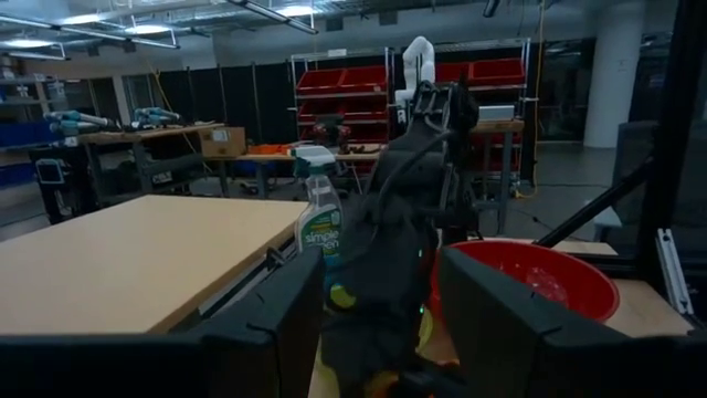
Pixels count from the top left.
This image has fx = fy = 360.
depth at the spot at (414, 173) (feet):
1.1
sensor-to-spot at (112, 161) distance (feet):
10.9
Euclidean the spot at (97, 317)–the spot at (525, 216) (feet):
11.0
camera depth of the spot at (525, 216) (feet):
10.7
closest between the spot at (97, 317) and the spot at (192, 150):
spot at (97, 317)
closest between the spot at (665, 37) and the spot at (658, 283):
spot at (658, 283)
